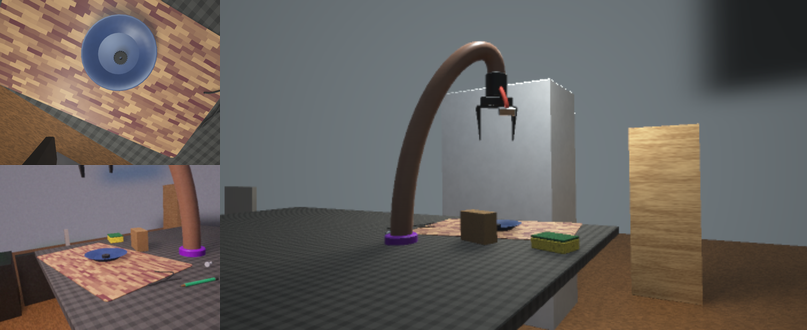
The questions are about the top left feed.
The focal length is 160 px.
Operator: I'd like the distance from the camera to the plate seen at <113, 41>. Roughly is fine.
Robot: 0.36 meters.
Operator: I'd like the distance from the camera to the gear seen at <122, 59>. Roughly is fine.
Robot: 0.36 meters.
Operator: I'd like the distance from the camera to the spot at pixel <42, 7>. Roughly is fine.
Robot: 0.34 meters.
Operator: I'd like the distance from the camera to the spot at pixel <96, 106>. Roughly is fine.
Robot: 0.41 meters.
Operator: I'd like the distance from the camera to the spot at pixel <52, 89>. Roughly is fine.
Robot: 0.39 meters.
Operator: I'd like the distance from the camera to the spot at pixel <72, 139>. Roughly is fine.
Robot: 1.39 meters.
